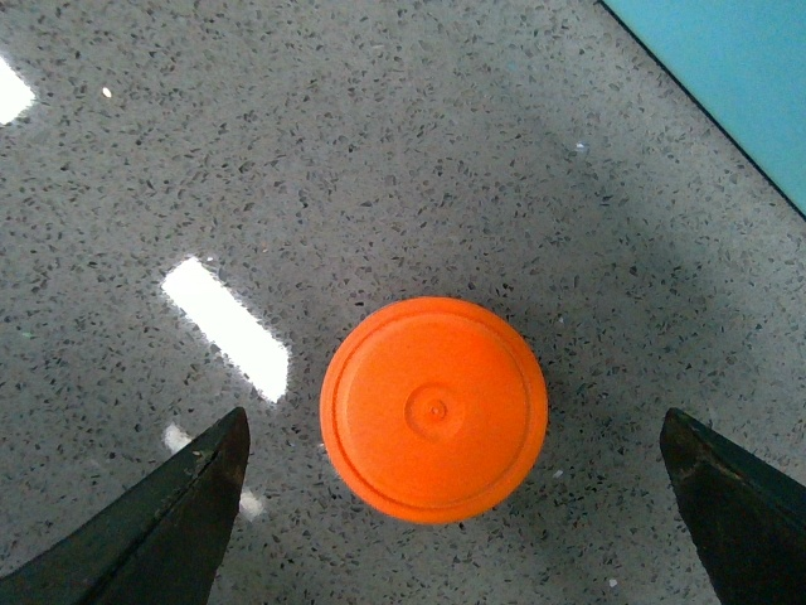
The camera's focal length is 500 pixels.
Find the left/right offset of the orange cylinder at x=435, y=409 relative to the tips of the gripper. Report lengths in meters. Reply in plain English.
I'd say 0.002 m to the left.
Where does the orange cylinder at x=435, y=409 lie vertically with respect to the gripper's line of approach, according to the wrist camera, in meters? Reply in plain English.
Around 0.004 m up, I think.
